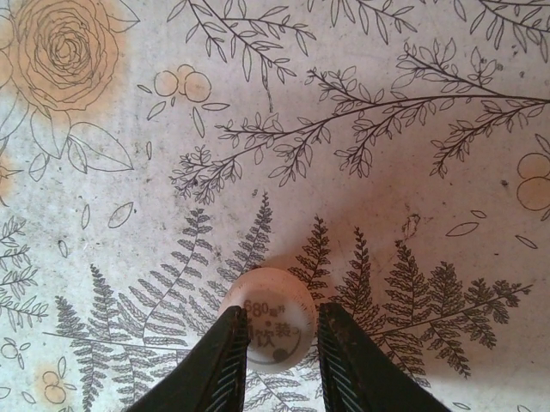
**tool tip to the white bottle cap, distance please
Report lengths in inches. Answer in JSON.**
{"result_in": 0.2}

